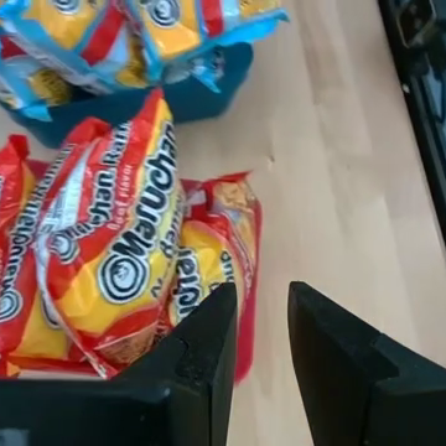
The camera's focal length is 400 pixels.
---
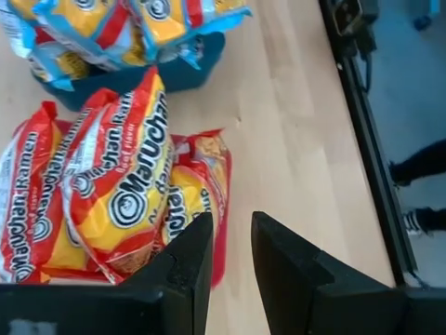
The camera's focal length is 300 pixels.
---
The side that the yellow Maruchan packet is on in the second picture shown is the left.
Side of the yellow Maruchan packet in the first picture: left.
